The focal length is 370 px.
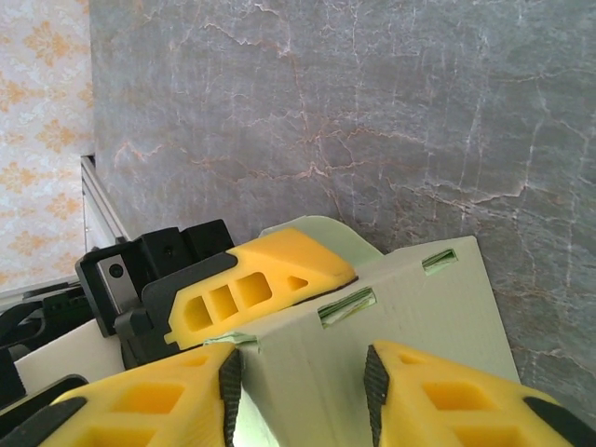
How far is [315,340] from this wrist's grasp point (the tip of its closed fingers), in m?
0.005

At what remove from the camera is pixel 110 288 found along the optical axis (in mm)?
146

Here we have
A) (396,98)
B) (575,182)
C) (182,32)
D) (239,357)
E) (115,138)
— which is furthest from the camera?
(115,138)

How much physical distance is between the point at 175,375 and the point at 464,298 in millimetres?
102

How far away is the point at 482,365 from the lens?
129 millimetres

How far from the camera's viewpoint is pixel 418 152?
153mm

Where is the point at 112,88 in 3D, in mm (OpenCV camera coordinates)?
(-231, -160, 440)

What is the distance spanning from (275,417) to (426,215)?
104mm

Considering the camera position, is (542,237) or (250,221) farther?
(250,221)

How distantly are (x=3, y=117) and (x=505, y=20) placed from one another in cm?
65.6

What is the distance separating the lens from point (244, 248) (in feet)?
0.391

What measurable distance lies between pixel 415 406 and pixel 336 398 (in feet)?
0.122

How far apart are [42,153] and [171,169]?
38.7 centimetres

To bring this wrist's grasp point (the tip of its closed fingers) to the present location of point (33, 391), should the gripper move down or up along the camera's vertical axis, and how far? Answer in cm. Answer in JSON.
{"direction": "down", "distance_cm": 2.2}

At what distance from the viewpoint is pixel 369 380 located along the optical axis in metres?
0.092

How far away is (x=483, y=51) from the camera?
12.7cm

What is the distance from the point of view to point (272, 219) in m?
0.239

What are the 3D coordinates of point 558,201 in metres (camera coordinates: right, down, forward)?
(0.084, -0.006, 0.118)

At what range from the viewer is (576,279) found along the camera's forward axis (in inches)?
4.66

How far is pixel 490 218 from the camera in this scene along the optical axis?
0.445ft

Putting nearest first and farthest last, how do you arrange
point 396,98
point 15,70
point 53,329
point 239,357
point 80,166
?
point 239,357 < point 396,98 < point 53,329 < point 15,70 < point 80,166

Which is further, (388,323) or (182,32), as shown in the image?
(182,32)

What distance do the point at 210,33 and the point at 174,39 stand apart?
2.37 inches

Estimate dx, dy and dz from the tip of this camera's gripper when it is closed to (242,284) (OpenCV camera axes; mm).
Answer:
(-20, -14, 26)

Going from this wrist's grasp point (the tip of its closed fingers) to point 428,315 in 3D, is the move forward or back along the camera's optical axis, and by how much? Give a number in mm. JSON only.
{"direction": "forward", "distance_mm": 26}

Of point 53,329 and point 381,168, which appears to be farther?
point 53,329

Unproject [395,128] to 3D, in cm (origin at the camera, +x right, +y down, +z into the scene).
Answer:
(4.1, -4.0, 15.9)
